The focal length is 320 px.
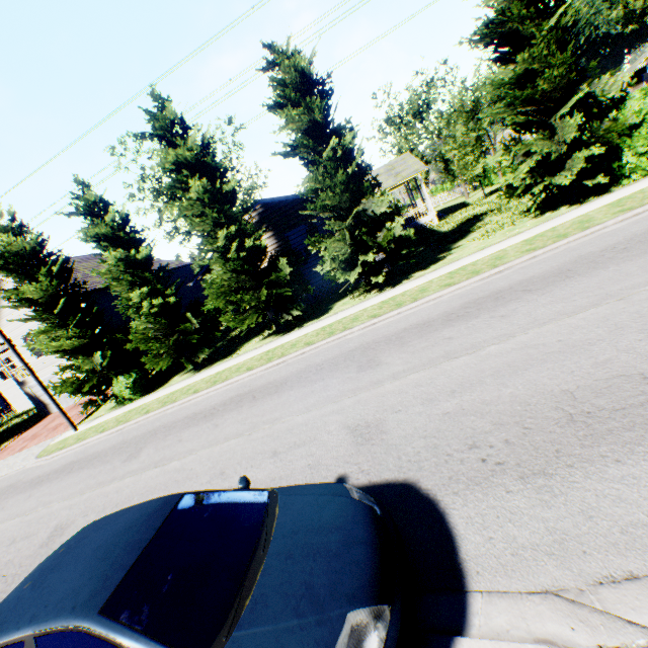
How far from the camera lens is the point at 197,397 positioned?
42.6ft

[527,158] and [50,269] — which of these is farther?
[50,269]

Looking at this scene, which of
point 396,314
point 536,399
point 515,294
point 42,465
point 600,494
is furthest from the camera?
point 42,465

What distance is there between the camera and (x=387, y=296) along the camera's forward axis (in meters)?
13.3

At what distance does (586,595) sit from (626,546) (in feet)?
1.82

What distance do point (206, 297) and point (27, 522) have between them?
30.5m

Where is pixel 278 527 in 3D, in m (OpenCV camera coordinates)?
(-0.43, 1.96, 3.13)

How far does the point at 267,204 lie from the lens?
18438 mm

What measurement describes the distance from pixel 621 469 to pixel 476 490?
1392mm

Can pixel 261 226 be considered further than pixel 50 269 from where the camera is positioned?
No

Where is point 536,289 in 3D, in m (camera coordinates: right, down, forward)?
(5.11, -0.84, 7.80)

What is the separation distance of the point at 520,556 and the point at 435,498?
1.04 m

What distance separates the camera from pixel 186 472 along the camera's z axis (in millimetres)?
7508

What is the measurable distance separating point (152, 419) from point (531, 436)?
13349 mm

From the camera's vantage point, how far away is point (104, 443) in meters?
13.0

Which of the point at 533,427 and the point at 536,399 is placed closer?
the point at 533,427

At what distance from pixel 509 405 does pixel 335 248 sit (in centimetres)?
1054

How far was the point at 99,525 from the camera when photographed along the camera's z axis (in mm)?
3631

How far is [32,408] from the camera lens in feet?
99.1

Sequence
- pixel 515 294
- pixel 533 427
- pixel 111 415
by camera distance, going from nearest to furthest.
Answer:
pixel 533 427, pixel 515 294, pixel 111 415

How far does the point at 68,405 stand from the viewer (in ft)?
86.9

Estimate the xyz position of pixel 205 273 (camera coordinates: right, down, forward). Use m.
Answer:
(-7.43, -3.13, 20.23)

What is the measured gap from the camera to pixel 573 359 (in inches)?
196
